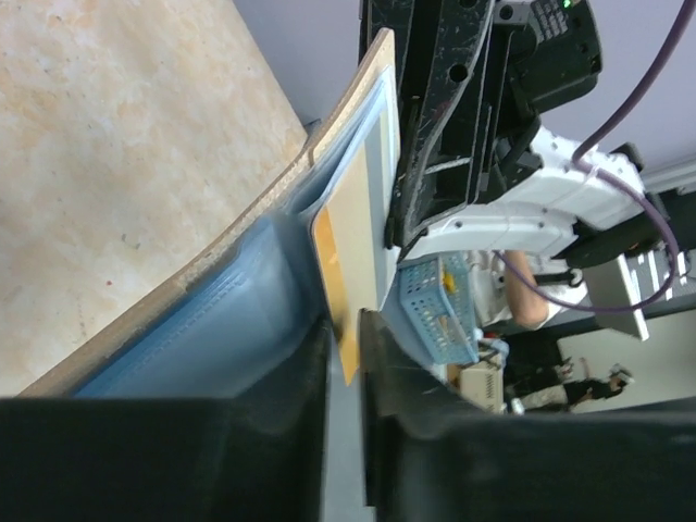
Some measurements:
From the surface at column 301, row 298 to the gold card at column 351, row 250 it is 3 cm.
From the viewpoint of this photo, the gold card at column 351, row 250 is 15 cm away.
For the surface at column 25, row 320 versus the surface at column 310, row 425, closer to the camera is the surface at column 310, row 425.
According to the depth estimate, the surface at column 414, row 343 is 88 cm from the camera.
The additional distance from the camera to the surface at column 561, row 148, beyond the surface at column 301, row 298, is 28 cm.
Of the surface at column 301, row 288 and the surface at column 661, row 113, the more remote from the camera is the surface at column 661, row 113.
